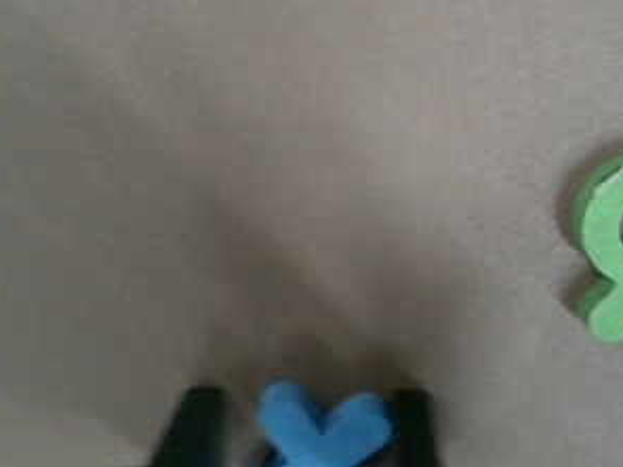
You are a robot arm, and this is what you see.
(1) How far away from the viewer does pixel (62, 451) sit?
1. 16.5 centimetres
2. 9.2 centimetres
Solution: 1. 16.5 centimetres
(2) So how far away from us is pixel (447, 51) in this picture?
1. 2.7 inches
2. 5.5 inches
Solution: 2. 5.5 inches
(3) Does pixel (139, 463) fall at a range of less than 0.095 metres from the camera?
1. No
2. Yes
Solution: 1. No
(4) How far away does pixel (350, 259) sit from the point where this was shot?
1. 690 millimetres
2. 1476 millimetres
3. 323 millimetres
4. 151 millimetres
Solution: 4. 151 millimetres
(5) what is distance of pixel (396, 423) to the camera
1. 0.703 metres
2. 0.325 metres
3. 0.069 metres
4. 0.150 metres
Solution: 4. 0.150 metres
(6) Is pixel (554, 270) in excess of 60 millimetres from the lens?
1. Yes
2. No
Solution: 1. Yes
